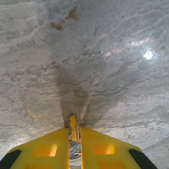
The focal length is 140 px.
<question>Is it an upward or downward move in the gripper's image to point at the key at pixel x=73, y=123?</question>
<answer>up</answer>
